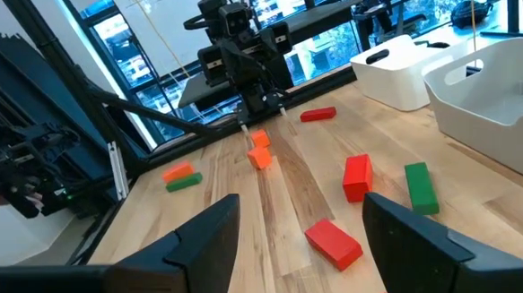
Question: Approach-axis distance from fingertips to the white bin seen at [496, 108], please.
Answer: About 307 mm.

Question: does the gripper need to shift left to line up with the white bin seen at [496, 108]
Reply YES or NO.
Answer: NO

